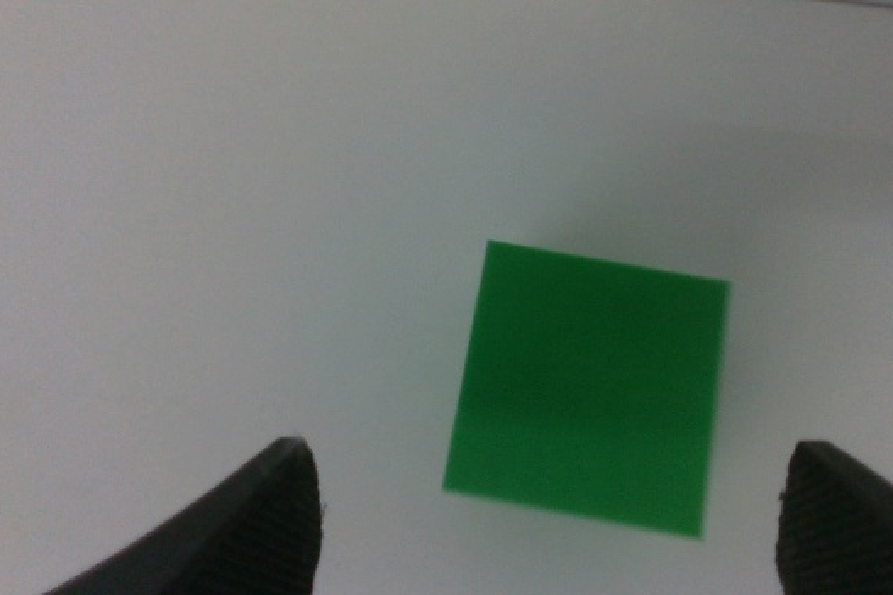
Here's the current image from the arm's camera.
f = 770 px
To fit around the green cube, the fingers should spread 4.7 centimetres.
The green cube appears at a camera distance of 14.4 centimetres.
